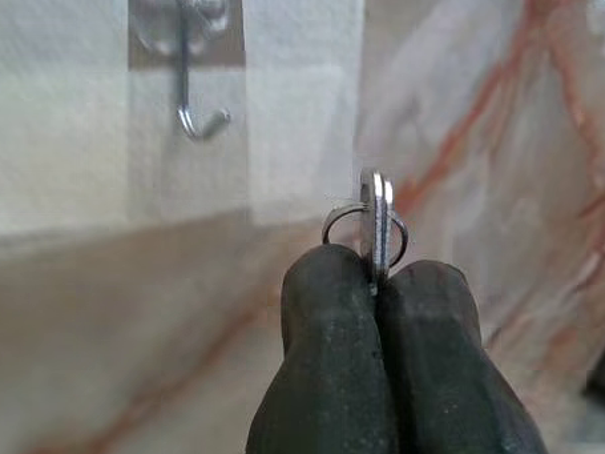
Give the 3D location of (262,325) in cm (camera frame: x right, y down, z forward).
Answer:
(-1.2, 2.8, 15.5)

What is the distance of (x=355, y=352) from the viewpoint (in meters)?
0.07

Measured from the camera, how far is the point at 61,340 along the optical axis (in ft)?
0.38

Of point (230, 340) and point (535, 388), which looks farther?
point (535, 388)

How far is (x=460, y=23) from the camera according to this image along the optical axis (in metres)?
0.15

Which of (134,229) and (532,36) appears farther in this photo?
(532,36)

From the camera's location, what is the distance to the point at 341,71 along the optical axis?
0.13 m

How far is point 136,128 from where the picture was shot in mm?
105

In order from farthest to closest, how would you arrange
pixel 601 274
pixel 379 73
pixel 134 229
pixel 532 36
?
pixel 601 274 → pixel 532 36 → pixel 379 73 → pixel 134 229

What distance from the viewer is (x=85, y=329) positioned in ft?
0.39

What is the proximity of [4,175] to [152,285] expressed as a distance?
0.133 feet

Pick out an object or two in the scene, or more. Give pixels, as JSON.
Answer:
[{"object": "bent wire hook", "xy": [185, 72]}]

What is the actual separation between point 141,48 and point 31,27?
0.02 metres

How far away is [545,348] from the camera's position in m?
0.36

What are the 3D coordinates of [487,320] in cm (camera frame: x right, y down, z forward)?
(9.3, 4.7, 26.5)

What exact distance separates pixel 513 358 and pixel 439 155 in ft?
0.68

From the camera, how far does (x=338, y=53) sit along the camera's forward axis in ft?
0.42
